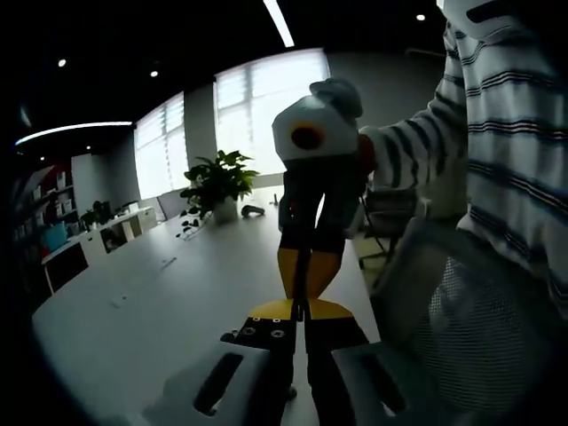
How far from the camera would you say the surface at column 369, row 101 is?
202.8 cm
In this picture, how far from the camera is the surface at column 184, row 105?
235.0 cm
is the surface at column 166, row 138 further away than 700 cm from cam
no
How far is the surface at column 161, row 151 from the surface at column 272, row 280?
371.8 cm
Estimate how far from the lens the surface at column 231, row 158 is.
85.1 cm
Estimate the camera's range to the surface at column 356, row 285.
33.6 cm
